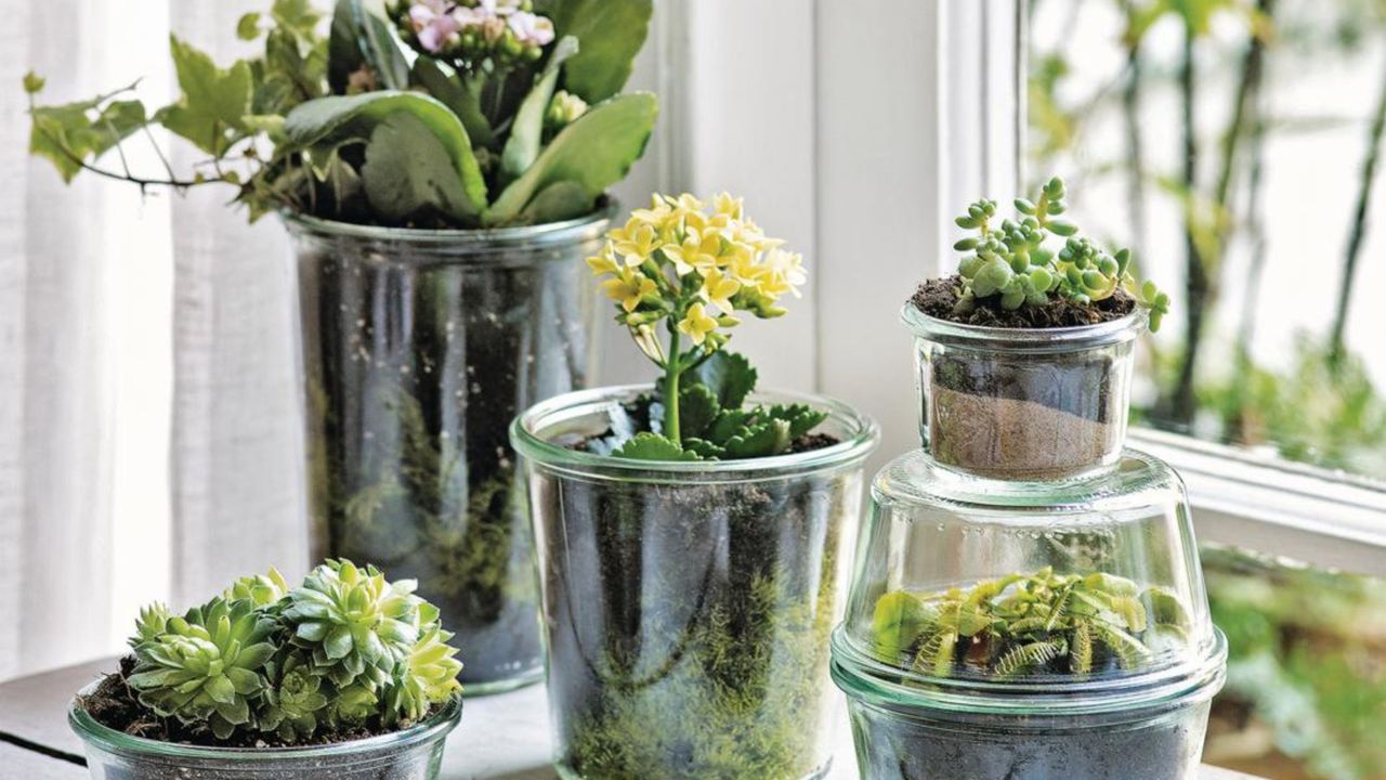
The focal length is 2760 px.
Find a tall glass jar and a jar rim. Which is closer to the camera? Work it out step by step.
Tall glass jar: at (440, 408), depth ≈ 94.5 cm
Jar rim: at (1023, 691), depth ≈ 75.3 cm
Compare the depths: 75.3 < 94.5
Closer to the camera: jar rim
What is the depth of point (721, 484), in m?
0.839
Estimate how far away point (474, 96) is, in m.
0.939
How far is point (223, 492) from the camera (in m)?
1.167
